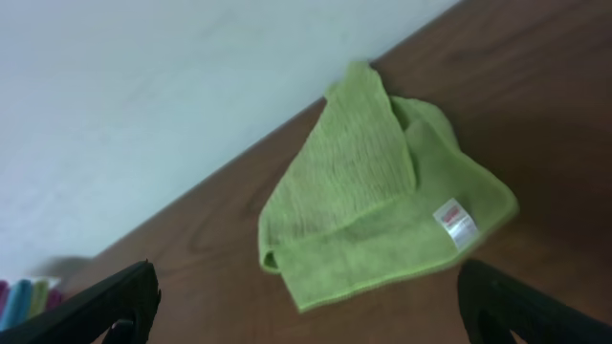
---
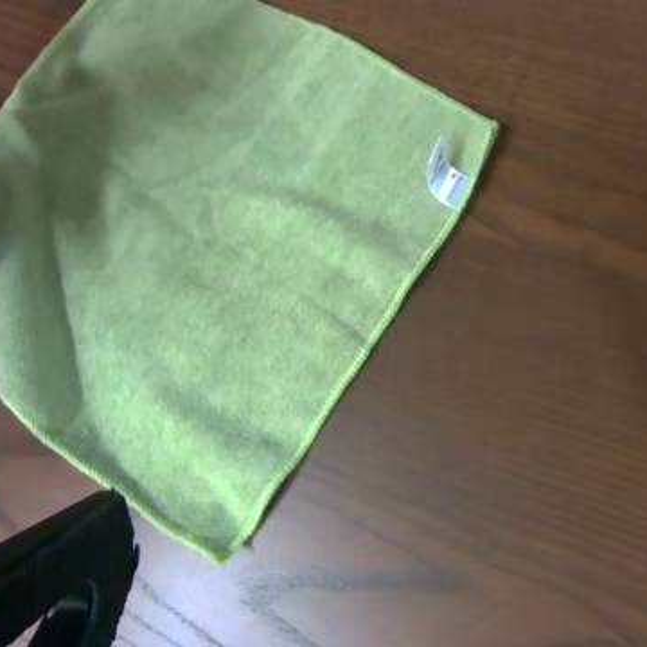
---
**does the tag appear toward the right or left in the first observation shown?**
Right

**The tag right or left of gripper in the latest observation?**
Right

